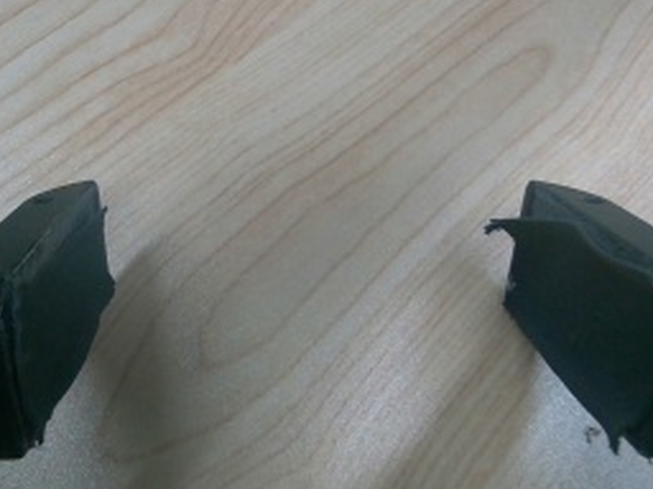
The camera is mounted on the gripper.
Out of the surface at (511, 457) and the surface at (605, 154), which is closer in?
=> The surface at (511, 457) sits closer.
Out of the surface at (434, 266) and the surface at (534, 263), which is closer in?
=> The surface at (534, 263) sits closer.
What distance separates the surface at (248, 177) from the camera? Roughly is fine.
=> I'd estimate 11 centimeters.
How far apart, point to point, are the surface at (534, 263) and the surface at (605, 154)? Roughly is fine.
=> approx 5 centimeters
